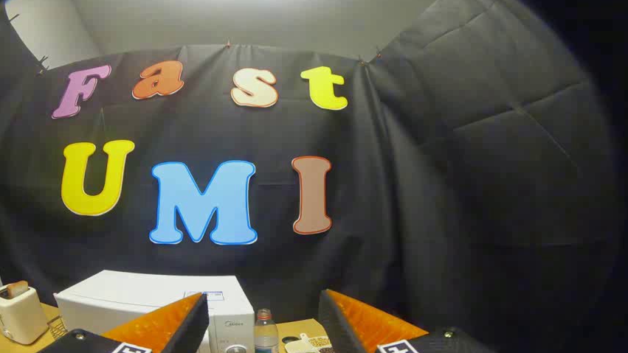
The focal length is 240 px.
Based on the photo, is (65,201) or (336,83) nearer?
(65,201)

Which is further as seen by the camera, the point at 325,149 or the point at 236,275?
the point at 325,149

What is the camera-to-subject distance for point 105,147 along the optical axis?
61.8 centimetres

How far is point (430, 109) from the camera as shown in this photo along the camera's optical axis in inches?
28.62

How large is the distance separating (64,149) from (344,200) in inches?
43.78

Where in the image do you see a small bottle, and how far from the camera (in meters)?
[266,343], 0.356 meters

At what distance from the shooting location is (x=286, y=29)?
1109mm

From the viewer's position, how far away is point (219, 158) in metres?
0.746

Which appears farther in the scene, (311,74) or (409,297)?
(311,74)

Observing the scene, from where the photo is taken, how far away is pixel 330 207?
0.821 metres

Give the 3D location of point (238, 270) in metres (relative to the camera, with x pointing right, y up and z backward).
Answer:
(-0.221, -0.328, -0.659)

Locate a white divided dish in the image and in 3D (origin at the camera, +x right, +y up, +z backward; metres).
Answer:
(311, 351), at (0.024, -0.507, -0.463)

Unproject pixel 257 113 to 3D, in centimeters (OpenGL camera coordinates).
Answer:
(-19.5, 26.7, -84.3)

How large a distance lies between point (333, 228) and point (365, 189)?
0.198 m

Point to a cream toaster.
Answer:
[16,314]

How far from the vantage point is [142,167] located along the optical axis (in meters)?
0.648

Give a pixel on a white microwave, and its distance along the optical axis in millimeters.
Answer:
(151,302), 305 millimeters

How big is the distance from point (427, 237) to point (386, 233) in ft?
0.504

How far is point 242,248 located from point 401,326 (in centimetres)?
67.0

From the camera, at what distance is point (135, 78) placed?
0.739 meters

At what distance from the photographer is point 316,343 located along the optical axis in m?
0.510
